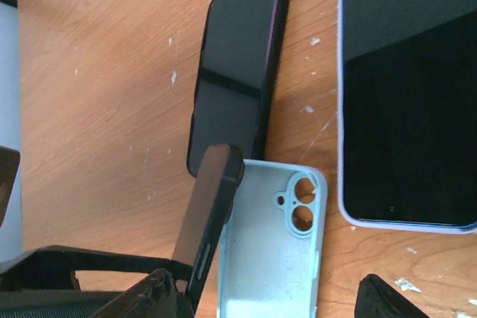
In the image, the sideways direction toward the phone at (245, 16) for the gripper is left.
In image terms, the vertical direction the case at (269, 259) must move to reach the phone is up.
